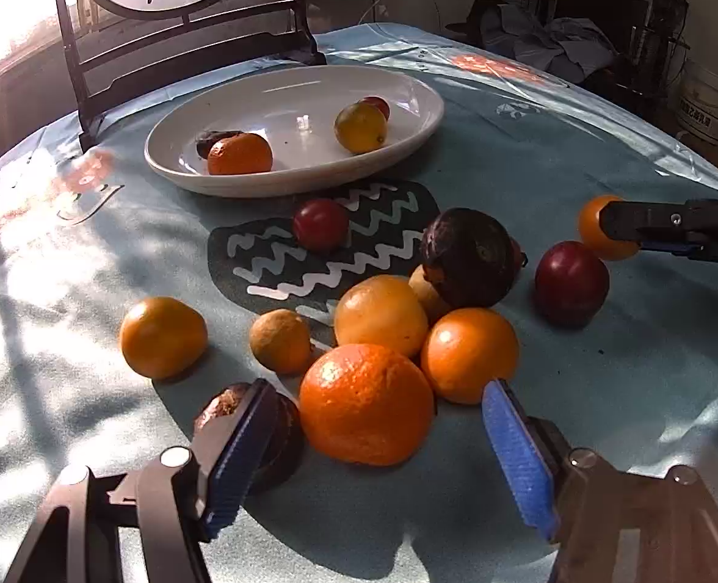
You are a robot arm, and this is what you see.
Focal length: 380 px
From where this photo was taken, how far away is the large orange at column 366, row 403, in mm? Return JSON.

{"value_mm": 109}

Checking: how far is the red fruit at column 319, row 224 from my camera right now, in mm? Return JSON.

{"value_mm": 200}

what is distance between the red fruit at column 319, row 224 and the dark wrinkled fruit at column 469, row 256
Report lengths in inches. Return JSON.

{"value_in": 3.5}

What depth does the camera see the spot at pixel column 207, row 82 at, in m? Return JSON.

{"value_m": 0.473}

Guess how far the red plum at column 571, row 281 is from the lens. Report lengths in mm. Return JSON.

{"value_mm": 152}

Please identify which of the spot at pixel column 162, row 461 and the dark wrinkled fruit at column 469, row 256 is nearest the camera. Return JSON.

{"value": "spot at pixel column 162, row 461"}

